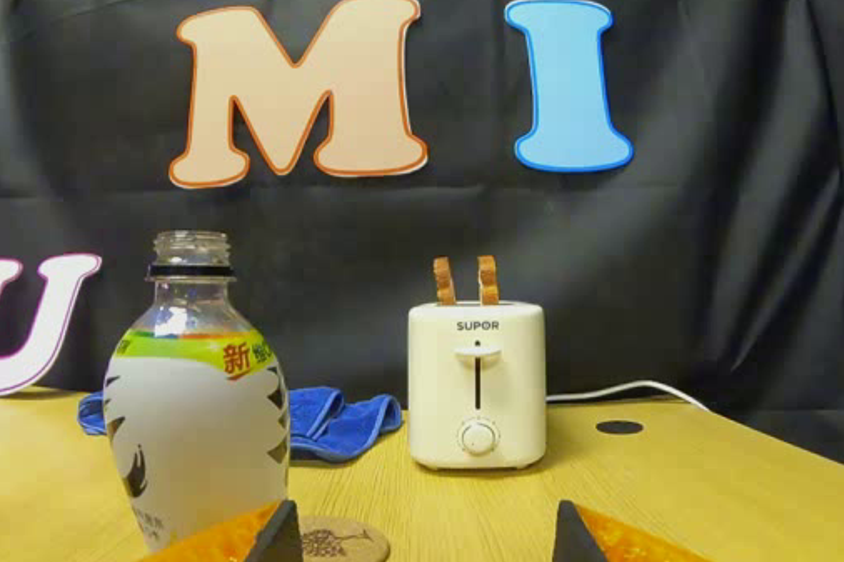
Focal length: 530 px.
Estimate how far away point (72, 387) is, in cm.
75.8
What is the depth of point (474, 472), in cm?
46.9
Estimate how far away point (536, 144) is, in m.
0.72
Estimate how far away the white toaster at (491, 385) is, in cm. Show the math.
Actual size: about 12.6 cm
Edges: (407, 385), (544, 385)
Size in the image = 544 - 407 = 137 px
Depth = focal length * actual size / size in the image = 530 * 12.6 / 137 = 48.7 cm
